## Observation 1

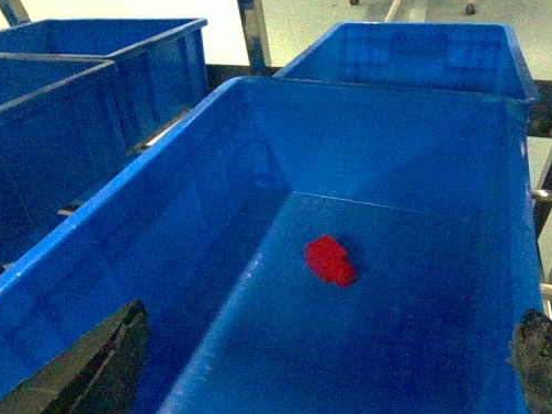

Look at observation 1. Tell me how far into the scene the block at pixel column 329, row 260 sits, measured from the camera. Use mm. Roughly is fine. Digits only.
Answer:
470
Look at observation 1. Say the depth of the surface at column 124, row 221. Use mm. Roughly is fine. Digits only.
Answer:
380
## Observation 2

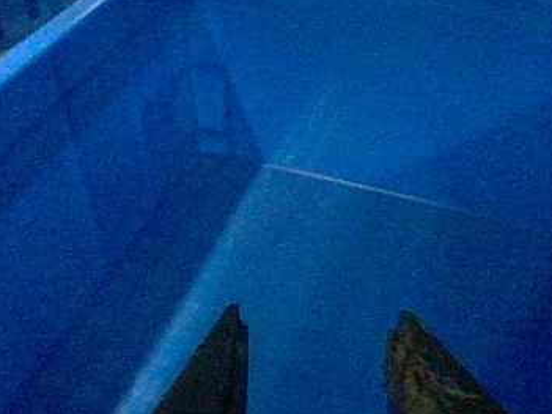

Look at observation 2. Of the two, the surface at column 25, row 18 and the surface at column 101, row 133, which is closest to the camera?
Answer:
surface at column 101, row 133
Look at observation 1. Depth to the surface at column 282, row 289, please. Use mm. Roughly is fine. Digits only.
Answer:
486
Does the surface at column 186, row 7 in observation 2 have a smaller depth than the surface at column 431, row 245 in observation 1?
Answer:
Yes.
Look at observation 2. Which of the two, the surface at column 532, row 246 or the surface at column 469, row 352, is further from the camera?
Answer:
surface at column 532, row 246
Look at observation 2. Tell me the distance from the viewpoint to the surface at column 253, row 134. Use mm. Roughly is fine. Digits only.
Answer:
461
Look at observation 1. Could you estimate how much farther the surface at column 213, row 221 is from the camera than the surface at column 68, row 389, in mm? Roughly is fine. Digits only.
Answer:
464
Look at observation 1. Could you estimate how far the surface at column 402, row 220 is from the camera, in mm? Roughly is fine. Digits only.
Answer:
551
